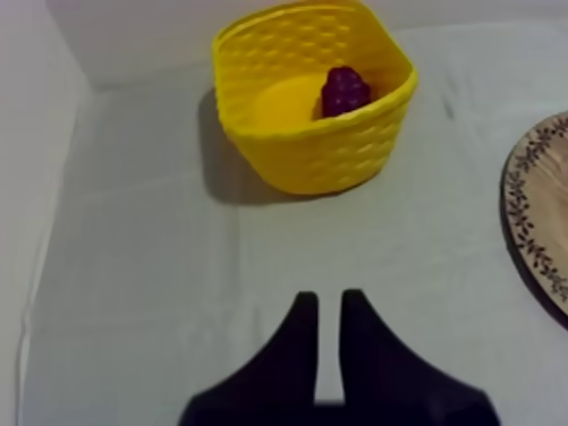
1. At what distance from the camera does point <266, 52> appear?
Roughly 542 millimetres.
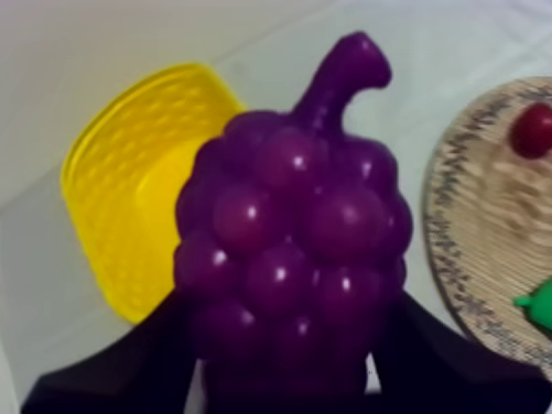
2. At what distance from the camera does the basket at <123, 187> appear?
Roughly 474 millimetres.
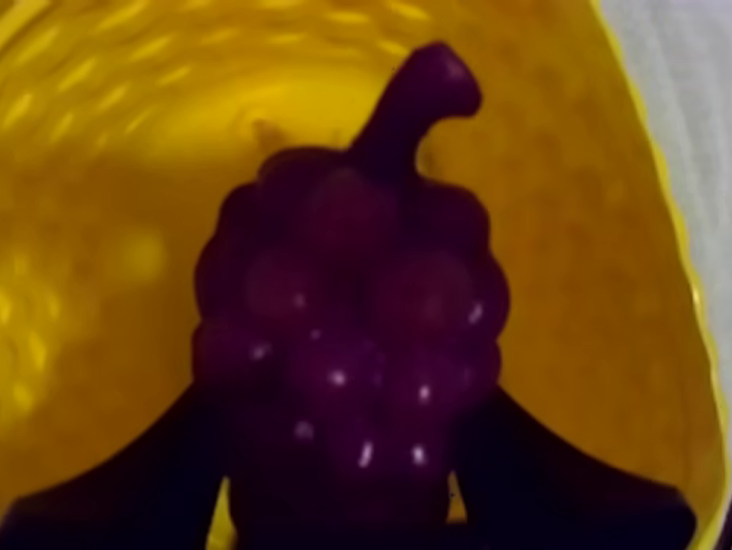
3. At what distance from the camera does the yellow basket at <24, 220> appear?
Roughly 167 millimetres.
